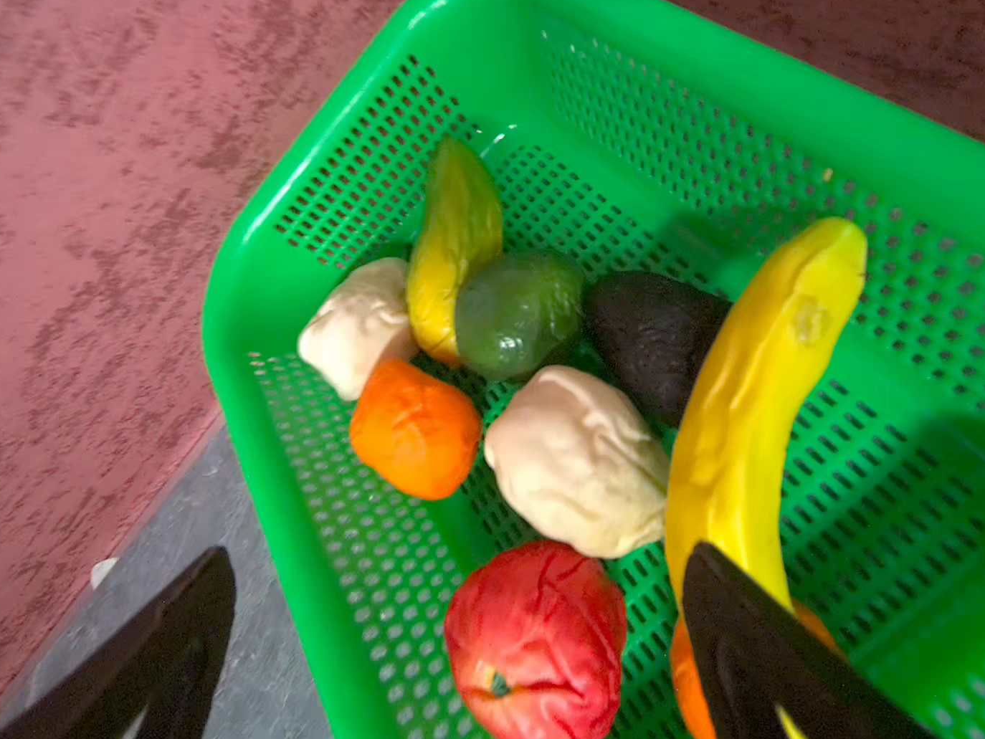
[request] Homework: in the wrist camera image, how far above or below the gripper axis is the green basket near (740, 104), in millimetres? Just the number. Use signs: + is up.
[reply] +68
[request] Can you confirm the green basket near (740, 104) lies to the right of the end effector?
[reply] yes
[request] Do I correct left or right to get aligned with the banana near (762, 403)?
[reply] right
[request] Moving forward 23 mm along where it's aimed, does the hand stay short of the banana near (762, 403)?
[reply] yes
[request] I'd like the distance from the camera to the green basket near (740, 104). Report lengths in millimetres. Just the number.
[reply] 170
